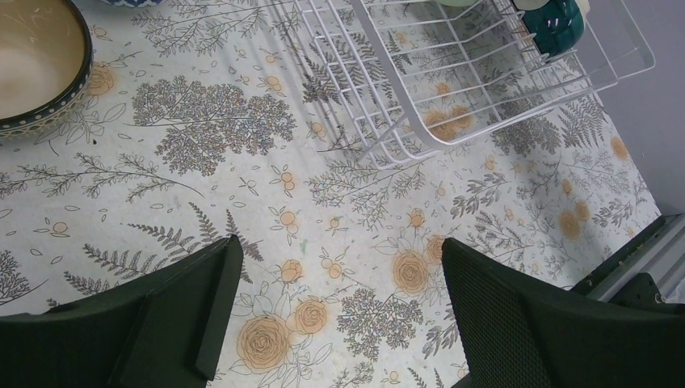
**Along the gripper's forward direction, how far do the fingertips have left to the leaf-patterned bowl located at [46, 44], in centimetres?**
roughly 15.3 cm

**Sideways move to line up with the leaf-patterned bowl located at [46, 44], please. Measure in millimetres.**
left 205 mm

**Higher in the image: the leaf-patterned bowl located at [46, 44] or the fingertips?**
the leaf-patterned bowl located at [46, 44]

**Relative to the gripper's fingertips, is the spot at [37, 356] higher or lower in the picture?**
lower

